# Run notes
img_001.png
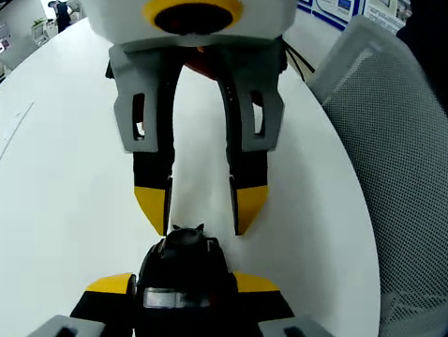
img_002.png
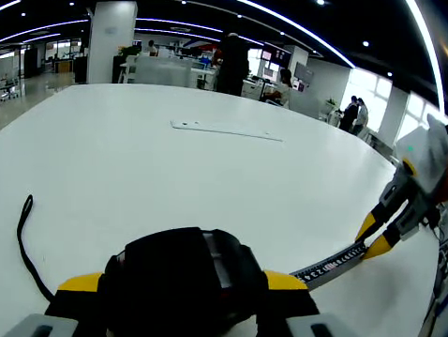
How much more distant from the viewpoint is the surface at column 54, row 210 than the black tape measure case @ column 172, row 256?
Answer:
7.4 centimeters
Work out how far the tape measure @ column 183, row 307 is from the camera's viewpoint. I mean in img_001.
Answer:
6.2 centimeters
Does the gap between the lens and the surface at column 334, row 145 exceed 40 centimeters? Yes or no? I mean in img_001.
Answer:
no
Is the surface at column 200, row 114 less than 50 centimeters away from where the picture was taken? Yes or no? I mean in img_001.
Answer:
yes
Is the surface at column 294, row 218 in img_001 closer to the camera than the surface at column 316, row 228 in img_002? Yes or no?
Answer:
yes
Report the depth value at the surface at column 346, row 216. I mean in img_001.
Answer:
18.1 centimeters
